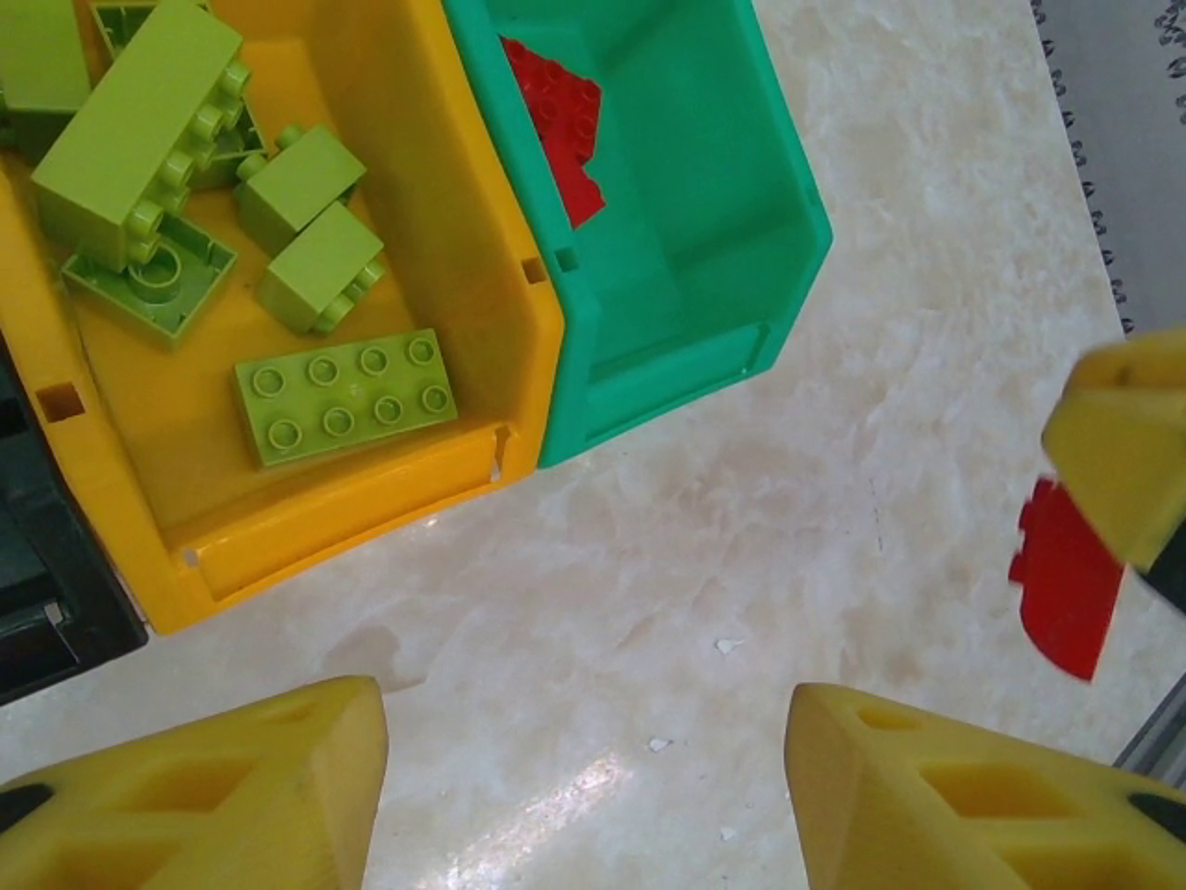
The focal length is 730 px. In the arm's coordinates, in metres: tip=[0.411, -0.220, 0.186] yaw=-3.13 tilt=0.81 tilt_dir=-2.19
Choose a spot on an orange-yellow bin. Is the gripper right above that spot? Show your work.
Orange-yellow bin: pixel (199, 529)
Where the gripper would land: (312, 631)
Error right in the image ≈ -0.038 m
Error up in the image ≈ 0.029 m
Image right, in the arm's axes = (cos(yaw), sin(yaw)) = (cos(-3.13), sin(-3.13)) = (-1.000, -0.012)
Image up, in the arm's axes = (-sin(yaw), cos(yaw)) = (0.012, -1.000)
Move = error right · image right + error up · image up = -0.038 · (-1.000, -0.012) + 0.029 · (0.012, -1.000) = (0.038, -0.029) m
New position = tip + move = (0.411, -0.220) + (0.038, -0.029) = (0.449, -0.249) m
Length of the move = √(0.038² + (-0.029)²) = 0.048 m
Lined up (within 0.02 m)? 0.048 ≥ 0.02, so no
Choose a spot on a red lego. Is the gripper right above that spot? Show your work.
Red lego: pixel (1064, 570)
Where the gripper would land: (312, 631)
Error right in the image ≈ 0.152 m
Error up in the image ≈ 0.020 m
Image right, in the arm's axes = (cos(yaw), sin(yaw)) = (cos(-3.13), sin(-3.13)) = (-1.000, -0.012)
Image up, in the arm's axes = (-sin(yaw), cos(yaw)) = (0.012, -1.000)
Move = error right · image right + error up · image up = 0.152 · (-1.000, -0.012) + 0.020 · (0.012, -1.000) = (-0.152, -0.022) m
New position = tip + move = (0.411, -0.220) + (-0.152, -0.022) = (0.259, -0.242) m
Length of the move = √((-0.152)² + (-0.022)²) = 0.154 m
Lined up (within 0.02 m)? 0.154 ≥ 0.02, so no
